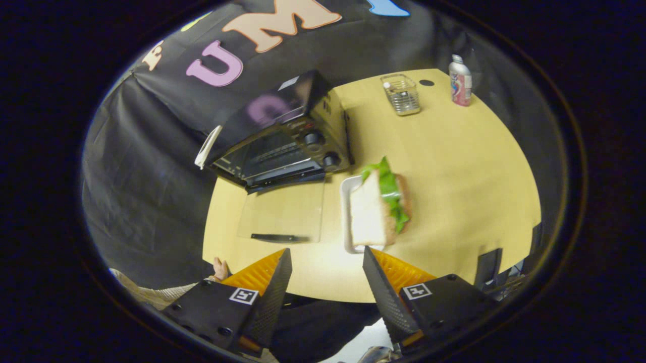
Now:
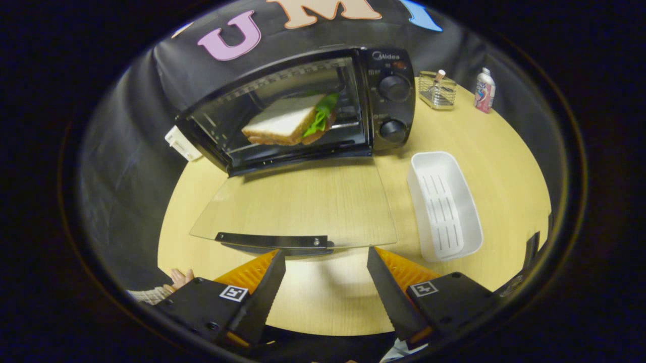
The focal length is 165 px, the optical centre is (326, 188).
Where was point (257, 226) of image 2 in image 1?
[266, 223]
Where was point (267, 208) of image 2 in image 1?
[271, 212]
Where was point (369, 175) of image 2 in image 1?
[328, 188]
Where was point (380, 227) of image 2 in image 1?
[330, 224]
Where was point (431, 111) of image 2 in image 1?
[395, 117]
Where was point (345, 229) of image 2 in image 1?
[311, 224]
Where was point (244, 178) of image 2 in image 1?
[257, 193]
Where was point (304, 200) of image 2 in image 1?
[290, 206]
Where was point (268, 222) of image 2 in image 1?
[272, 220]
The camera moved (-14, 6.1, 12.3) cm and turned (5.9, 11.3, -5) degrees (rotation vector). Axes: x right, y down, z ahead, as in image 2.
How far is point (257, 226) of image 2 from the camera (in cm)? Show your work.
Match in image 1: (266, 223)
Lens distortion: too large to triangulate
Depth ≈ 24.4 cm
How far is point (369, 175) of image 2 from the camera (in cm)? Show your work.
Match in image 1: (328, 188)
Lens distortion: small
With the camera's turn undone = (328, 188) rotated by (-5.9, -11.3, 5) degrees = (294, 204)
Shift in x = 294 - 369 = -75 px
Pixels from centre = 294 - 326 = -32 px
Depth = (focal length · move right - pixels from centre · move ahead) / shift = (165 · (-14) - (-32) · 12.3) / (-75) = (-2310 - (-393.6)) / (-75) = -1916.4 / (-75) = 25.6 cm
